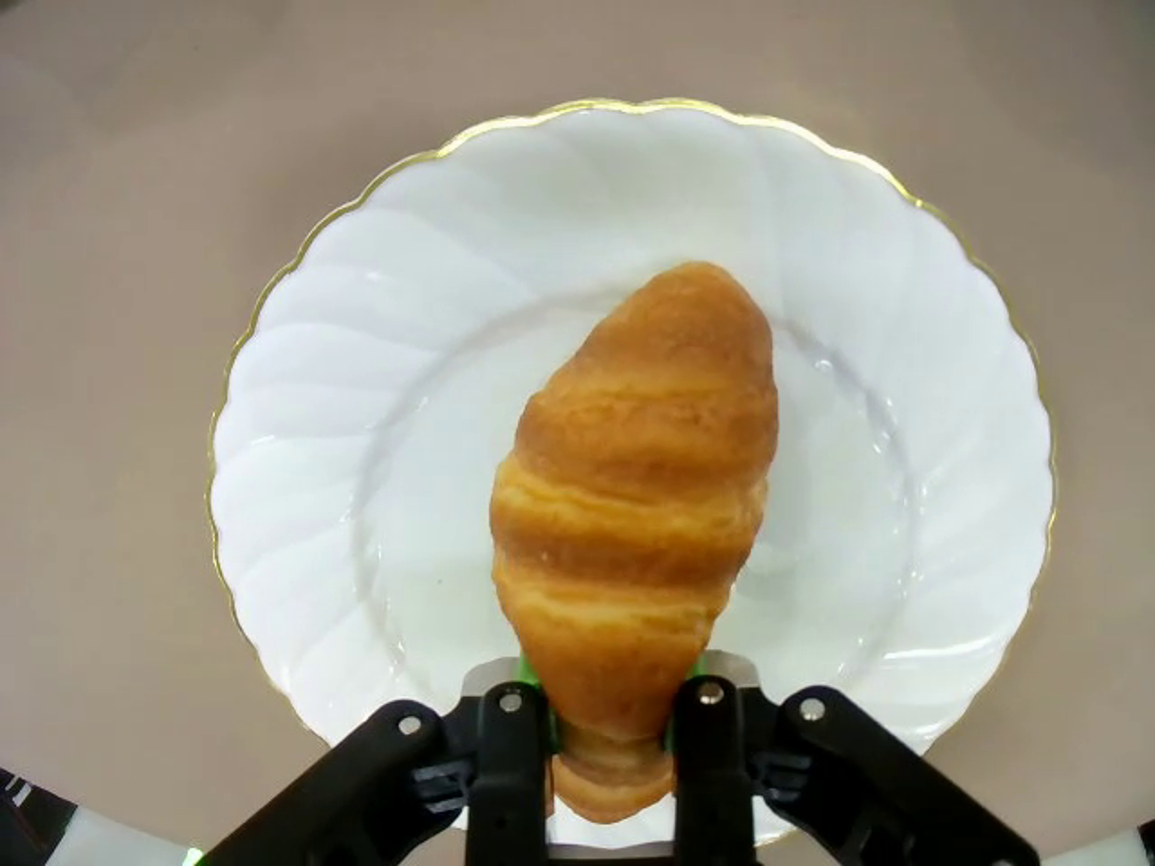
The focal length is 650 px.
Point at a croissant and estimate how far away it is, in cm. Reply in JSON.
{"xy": [627, 500], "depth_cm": 11.2}
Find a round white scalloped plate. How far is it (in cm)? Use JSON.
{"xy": [394, 352], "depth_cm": 13.8}
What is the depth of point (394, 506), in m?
0.154
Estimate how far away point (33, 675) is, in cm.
21.3
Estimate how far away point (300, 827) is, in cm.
7.5
